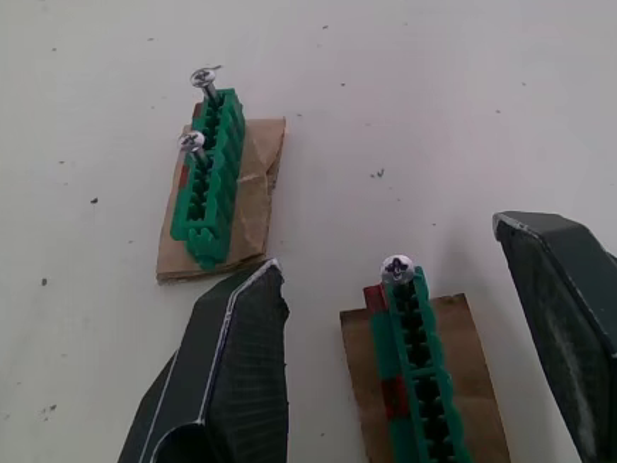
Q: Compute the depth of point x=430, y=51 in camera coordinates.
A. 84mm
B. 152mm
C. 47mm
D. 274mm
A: B
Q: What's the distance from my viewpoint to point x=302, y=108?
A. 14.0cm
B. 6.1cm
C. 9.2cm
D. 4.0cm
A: A
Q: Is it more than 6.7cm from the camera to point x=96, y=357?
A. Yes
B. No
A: A
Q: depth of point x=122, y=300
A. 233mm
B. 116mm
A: B
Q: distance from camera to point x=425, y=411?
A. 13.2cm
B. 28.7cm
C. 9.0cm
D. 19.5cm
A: C
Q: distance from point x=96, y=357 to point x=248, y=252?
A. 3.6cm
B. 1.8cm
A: A
